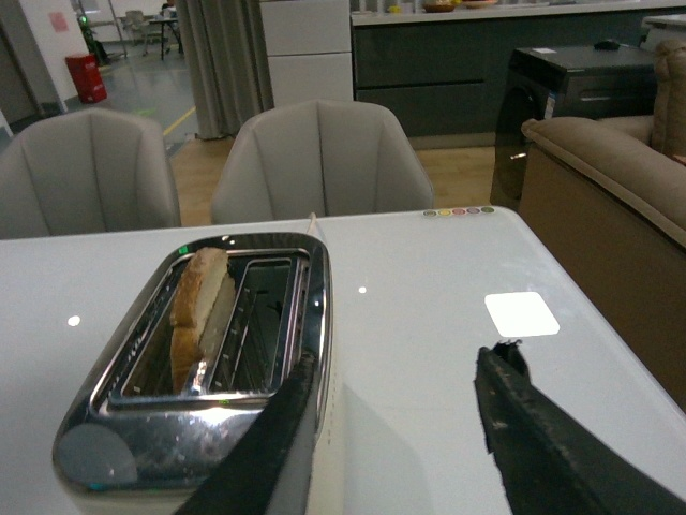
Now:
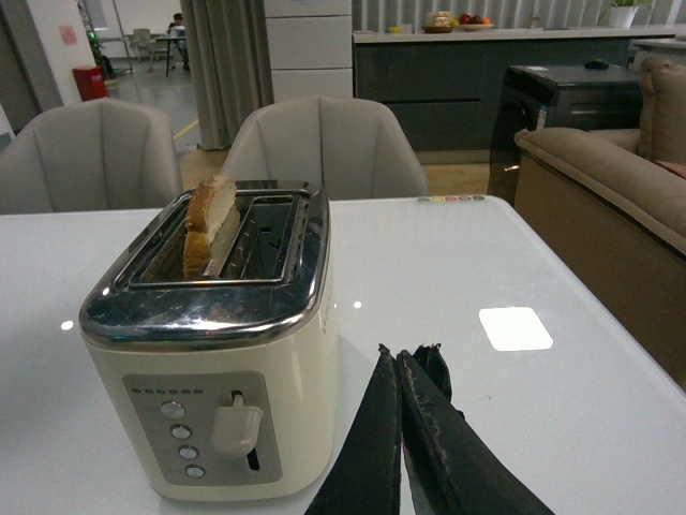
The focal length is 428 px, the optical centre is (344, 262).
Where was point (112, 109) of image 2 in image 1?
[101, 121]
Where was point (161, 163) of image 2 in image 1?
[155, 177]
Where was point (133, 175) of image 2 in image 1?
[127, 189]
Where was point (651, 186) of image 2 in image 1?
[667, 185]
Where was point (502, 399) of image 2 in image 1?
hidden
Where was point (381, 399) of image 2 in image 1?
on the gripper
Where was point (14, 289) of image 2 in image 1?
[5, 331]
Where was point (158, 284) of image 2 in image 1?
[141, 401]
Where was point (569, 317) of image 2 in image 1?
[587, 356]
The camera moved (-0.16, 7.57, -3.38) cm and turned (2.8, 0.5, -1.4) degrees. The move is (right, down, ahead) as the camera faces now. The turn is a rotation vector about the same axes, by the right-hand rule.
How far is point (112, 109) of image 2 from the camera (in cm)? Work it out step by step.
Match in image 1: (101, 121)
Lens distortion: small
With the camera's turn undone = (101, 121) rotated by (-2.8, -0.5, 1.4) degrees = (103, 137)
Shift in y = 137 - 109 = 28 px
Pixels from centre = 137 - 262 = -125 px
Depth = (focal length · move down - pixels from centre · move ahead) / shift = (428 · 7.57 - (-125) · (-3.38)) / 28 = (3239.96 - 422.5) / 28 = 2817.46 / 28 = 100.6 cm
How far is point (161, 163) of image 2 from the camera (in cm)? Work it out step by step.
Match in image 1: (155, 177)
Lens distortion: small
With the camera's turn undone = (155, 177) rotated by (-2.8, -0.5, 1.4) degrees = (154, 194)
Shift in y = 194 - 163 = 31 px
Pixels from centre = 194 - 262 = -68 px
Depth = (focal length · move down - pixels from centre · move ahead) / shift = (428 · 7.57 - (-68) · (-3.38)) / 31 = (3239.96 - 229.84) / 31 = 3010.12 / 31 = 97.1 cm
